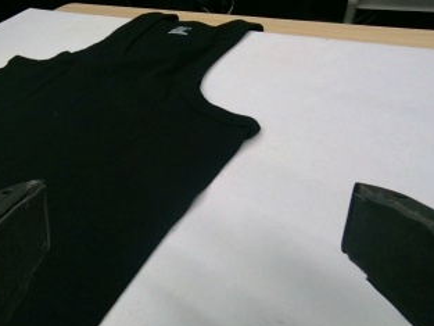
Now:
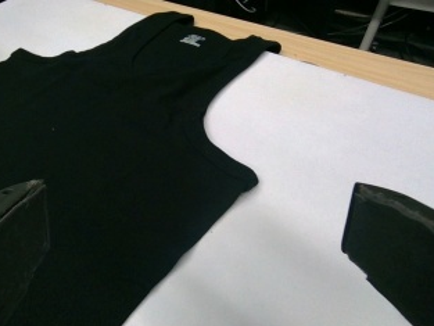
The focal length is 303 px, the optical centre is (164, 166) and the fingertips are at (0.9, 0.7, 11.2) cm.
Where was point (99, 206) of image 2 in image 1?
[107, 168]
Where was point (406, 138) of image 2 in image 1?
[394, 78]
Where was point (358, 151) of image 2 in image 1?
[350, 94]
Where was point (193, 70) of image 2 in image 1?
[184, 50]
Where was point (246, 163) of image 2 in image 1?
[246, 113]
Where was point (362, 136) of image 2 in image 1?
[352, 82]
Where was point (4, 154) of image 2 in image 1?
[9, 141]
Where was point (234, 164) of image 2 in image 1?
[235, 117]
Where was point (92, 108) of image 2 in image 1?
[91, 93]
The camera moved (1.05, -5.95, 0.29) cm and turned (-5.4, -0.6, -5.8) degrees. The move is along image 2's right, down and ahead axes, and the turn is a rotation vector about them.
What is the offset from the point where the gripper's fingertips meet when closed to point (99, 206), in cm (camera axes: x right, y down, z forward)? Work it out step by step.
In image 1: (107, 168)
Lens distortion: small
Corrected for the turn = (107, 168) rotated by (5.4, 0.6, 5.8) degrees = (112, 134)
Disparity in y = 134 - 206 = -72 px
Pixels from centre = 134 - 166 = -32 px
Depth = (focal length * move down - pixels from centre * move ahead) / disparity = (303 * (-5.95) - (-32) * 0.29) / (-72) = (-1802.85 - (-9.28)) / (-72) = -1793.57 / (-72) = 24.9 cm
Right of the camera = (x - centre x) * depth / focal length = (99 - 164) * 24.9 / 303 = -5.3 cm
Down from the camera = (y - centre y) * depth / focal length = (206 - 166) * 24.9 / 303 = 3.3 cm
From the fingertips = (right, down, depth) - fingertips = (-5.3, 3.3, 24.9) - (0.9, 0.7, 11.2) = (-6.2, 2.6, 13.7) cm
Would the fingertips close on that exact spot? no
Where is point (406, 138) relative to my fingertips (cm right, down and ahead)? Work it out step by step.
In image 1: (394, 78)
Lens distortion: small
Corrected for the turn = (394, 78) rotated by (5.4, 0.6, 5.8) degrees = (415, 70)
Disparity in y = 70 - 138 = -68 px
Pixels from centre = 70 - 166 = -96 px
Depth = (focal length * move down - pixels from centre * move ahead) / disparity = (303 * (-5.95) - (-96) * 0.29) / (-68) = (-1802.85 - (-27.84)) / (-68) = -1775.01 / (-68) = 26.1 cm
Right of the camera: about 21.2 cm
Down from the camera: about -2.5 cm
From the fingertips = (right, down, depth) - fingertips = (21.2, -2.5, 26.1) - (0.9, 0.7, 11.2) = (20.3, -3.2, 14.9) cm
Would the fingertips close on that exact spot? no
